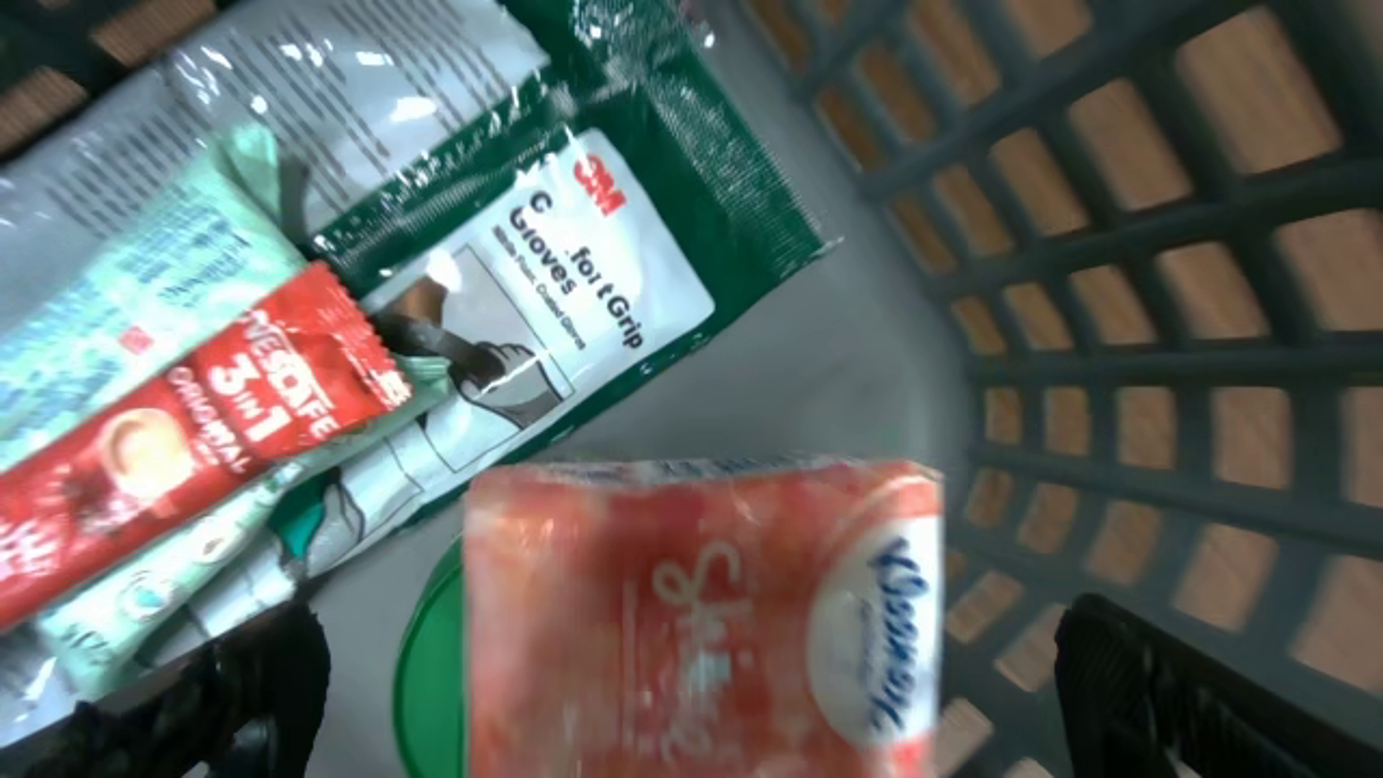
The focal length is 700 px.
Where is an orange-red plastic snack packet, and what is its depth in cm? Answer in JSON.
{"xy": [290, 379], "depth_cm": 14.5}
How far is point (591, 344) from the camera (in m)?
0.19
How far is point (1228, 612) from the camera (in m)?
0.13
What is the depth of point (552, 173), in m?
0.19
